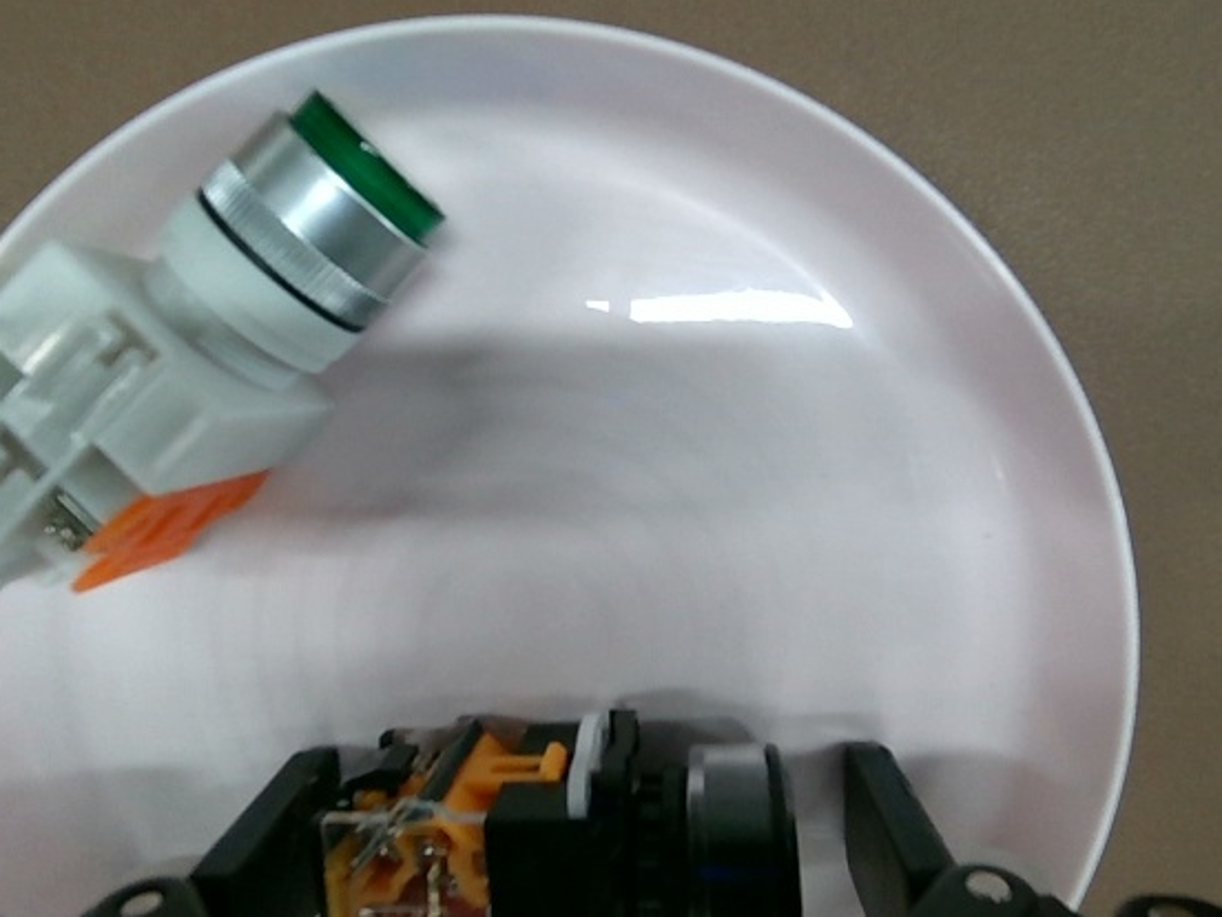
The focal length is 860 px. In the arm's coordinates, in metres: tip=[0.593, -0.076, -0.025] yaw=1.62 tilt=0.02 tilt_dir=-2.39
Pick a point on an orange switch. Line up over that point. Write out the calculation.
Orange switch: pixel (578, 862)
Going straight down, the gripper lands at: (592, 765)
Offset right in the image ≈ 0.001 m
Offset up in the image ≈ 0.009 m (as if seen from straight overhead; perspective puts the point's pixel below the landing spot)
Image right, in the arm's axes = (cos(yaw), sin(yaw)) = (cos(1.62), sin(1.62)) = (-0.049, 0.999)
Image up, in the arm's axes = (-sin(yaw), cos(yaw)) = (-0.999, -0.049)
Move = offset right × image right + offset up × image up = 0.001 × (-0.049, 0.999) + 0.009 × (-0.999, -0.049) = (-0.009, 0.001) m
New position = tip + move = (0.593, -0.076) + (-0.009, 0.001) = (0.584, -0.075) m
Length of the move = √((-0.009)² + 0.001²) = 0.009 m
Lined up before moving (within 0.02 m)? 0.009 < 0.02, so yes
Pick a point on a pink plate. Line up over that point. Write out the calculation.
Pink plate: pixel (822, 472)
Going straight down, the gripper lands at: (592, 765)
Offset right in the image ≈ 0.039 m
Offset up in the image ≈ 0.058 m
Image right, in the arm's axes = (cos(yaw), sin(yaw)) = (cos(1.62), sin(1.62)) = (-0.049, 0.999)
Image up, in the arm's axes = (-sin(yaw), cos(yaw)) = (-0.999, -0.049)
Move = offset right × image right + offset up × image up = 0.039 × (-0.049, 0.999) + 0.058 × (-0.999, -0.049) = (-0.060, 0.036) m
New position = tip + move = (0.593, -0.076) + (-0.060, 0.036) = (0.533, -0.040) m
Length of the move = √((-0.060)² + 0.036²) = 0.070 m
Lined up before moving (within 0.02 m)? 0.070 ≥ 0.02, so no
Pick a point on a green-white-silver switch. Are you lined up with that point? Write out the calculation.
Green-white-silver switch: pixel (202, 382)
Going straight down, the gripper lands at: (592, 765)
Offset right in the image ≈ -0.043 m
Offset up in the image ≈ 0.075 m
Image right, in the arm's axes = (cos(yaw), sin(yaw)) = (cos(1.62), sin(1.62)) = (-0.049, 0.999)
Image up, in the arm's axes = (-sin(yaw), cos(yaw)) = (-0.999, -0.049)
Move = offset right × image right + offset up × image up = -0.043 × (-0.049, 0.999) + 0.075 × (-0.999, -0.049) = (-0.073, -0.047) m
New position = tip + move = (0.593, -0.076) + (-0.073, -0.047) = (0.520, -0.123) m
Length of the move = √((-0.073)² + (-0.047)²) = 0.087 m
Lined up (within 0.02 m)? 0.087 ≥ 0.02, so no
